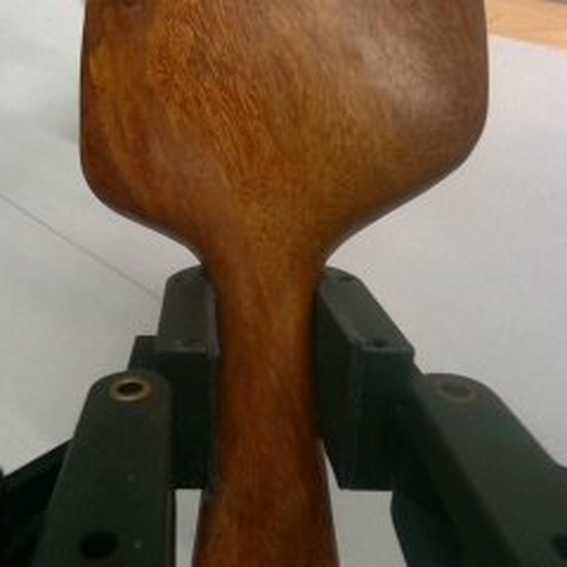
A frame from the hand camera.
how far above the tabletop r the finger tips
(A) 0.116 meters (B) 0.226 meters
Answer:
A
